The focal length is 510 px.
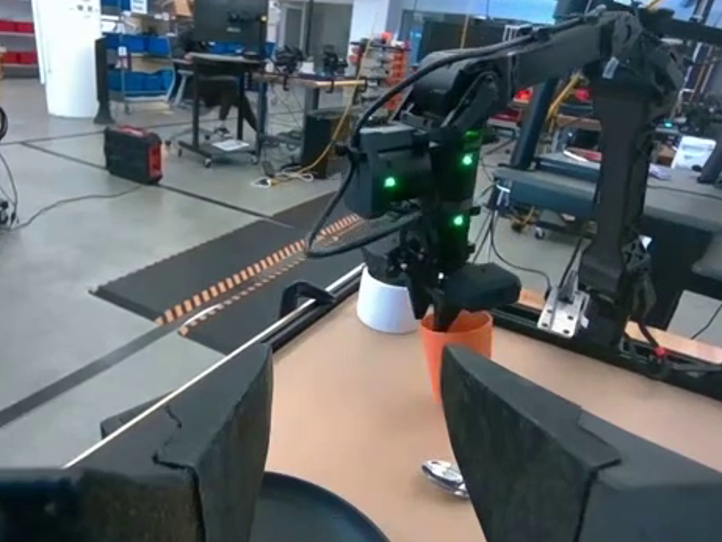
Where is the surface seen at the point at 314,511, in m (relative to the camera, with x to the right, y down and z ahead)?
(-0.040, 0.200, 0.415)

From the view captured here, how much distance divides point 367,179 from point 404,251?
0.300ft

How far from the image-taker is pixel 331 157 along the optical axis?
477.2 cm

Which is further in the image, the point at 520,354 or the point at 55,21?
the point at 55,21

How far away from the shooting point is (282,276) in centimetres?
279.7

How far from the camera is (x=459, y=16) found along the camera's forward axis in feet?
17.235

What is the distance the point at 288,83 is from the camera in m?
4.733

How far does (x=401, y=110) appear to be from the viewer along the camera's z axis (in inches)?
19.00

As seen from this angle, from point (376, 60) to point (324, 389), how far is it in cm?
532.3

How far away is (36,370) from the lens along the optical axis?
6.076 ft

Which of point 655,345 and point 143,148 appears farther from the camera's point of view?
point 143,148

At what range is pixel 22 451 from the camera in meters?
1.502

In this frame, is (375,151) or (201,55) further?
(201,55)

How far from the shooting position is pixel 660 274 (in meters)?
1.023

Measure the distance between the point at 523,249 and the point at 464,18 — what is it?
2.975 m

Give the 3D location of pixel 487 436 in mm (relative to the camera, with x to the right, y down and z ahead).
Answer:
(20, 27, 85)

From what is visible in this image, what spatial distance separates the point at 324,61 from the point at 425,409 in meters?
4.864

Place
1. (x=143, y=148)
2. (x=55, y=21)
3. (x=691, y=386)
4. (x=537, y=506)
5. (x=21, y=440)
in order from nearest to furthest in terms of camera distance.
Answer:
1. (x=537, y=506)
2. (x=691, y=386)
3. (x=21, y=440)
4. (x=143, y=148)
5. (x=55, y=21)

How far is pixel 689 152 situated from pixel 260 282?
196.8 cm

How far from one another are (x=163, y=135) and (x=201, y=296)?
3165 mm

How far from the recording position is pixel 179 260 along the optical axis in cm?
284.2

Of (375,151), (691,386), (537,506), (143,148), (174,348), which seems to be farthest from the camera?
(143,148)

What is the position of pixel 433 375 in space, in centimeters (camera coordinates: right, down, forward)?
(8.0, 11.8, 58.5)
